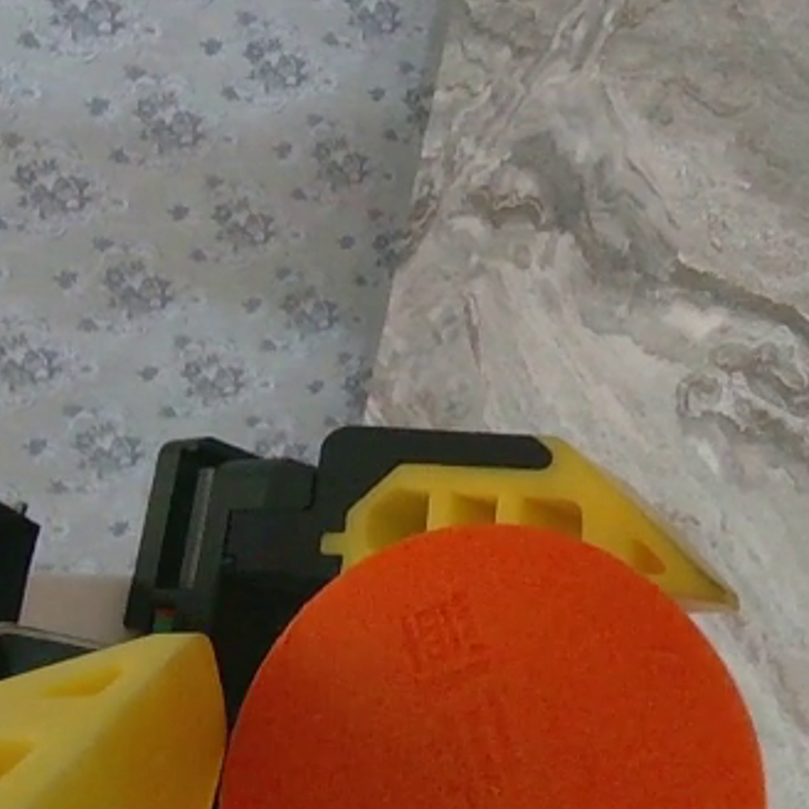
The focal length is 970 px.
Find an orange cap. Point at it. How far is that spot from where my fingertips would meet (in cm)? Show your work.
Where the fingertips would meet: at (534, 674), depth ≈ 9.3 cm
Orange cap: at (489, 716), depth ≈ 8.9 cm
Ahead = object depth - fingertip depth = 8.9 - 9.3 = -0.4 cm
Right of the fingertips ≈ -0.4 cm
Down from the fingertips ≈ 0.2 cm
Distance = sqrt(ahead^2 + right^2 + down^2) = sqrt((-0.4)^2 + (-0.4)^2 + 0.2^2) = 0.6 cm
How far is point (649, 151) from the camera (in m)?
0.503
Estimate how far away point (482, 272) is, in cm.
61.4
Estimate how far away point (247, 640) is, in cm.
18.5
